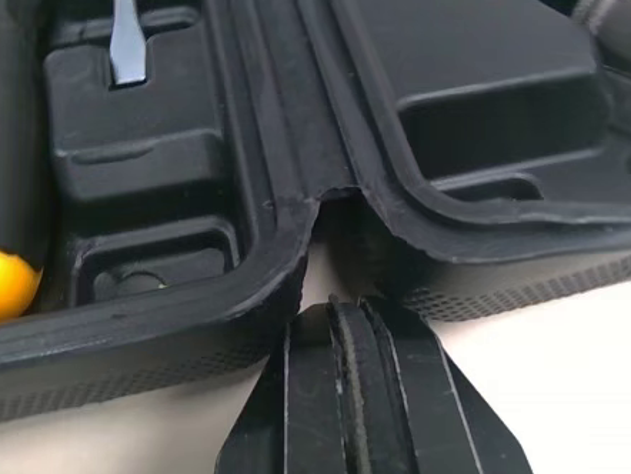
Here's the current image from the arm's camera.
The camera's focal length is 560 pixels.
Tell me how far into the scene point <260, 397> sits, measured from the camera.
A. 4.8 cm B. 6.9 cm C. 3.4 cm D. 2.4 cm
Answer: B
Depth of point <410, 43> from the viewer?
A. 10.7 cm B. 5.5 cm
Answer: A
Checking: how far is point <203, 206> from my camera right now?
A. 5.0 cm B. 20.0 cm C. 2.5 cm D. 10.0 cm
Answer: D
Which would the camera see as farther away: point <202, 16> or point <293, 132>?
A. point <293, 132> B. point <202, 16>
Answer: B
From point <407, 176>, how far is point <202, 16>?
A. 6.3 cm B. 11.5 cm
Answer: A
